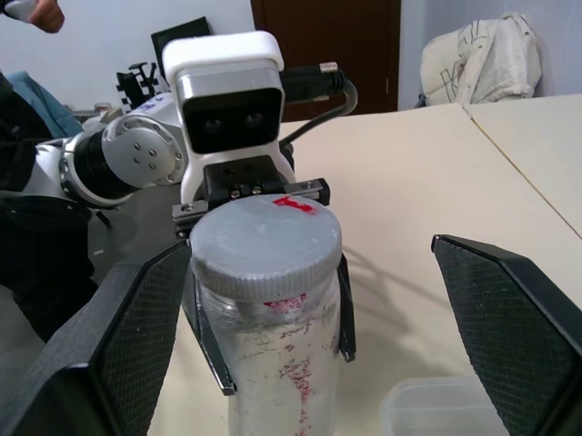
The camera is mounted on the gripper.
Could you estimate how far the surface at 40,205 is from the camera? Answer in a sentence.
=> The camera is separated from the surface at 40,205 by 0.295 m.
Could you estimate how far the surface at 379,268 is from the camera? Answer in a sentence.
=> The camera is separated from the surface at 379,268 by 0.321 m.
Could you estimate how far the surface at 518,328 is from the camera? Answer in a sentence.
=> The camera is separated from the surface at 518,328 by 0.067 m.
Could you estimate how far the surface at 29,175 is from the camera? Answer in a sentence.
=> The camera is separated from the surface at 29,175 by 0.290 m.
